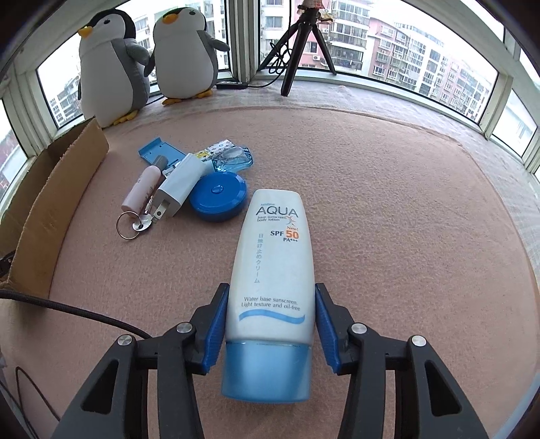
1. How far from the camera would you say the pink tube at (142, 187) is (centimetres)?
~16.5 cm
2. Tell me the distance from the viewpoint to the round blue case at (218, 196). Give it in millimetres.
~161 mm
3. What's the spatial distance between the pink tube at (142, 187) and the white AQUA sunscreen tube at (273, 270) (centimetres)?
~15.0 cm
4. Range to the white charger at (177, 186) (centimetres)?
~14.5 cm
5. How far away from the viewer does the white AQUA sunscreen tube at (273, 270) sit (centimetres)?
~10.1 cm
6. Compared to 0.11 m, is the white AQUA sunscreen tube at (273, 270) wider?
Nope
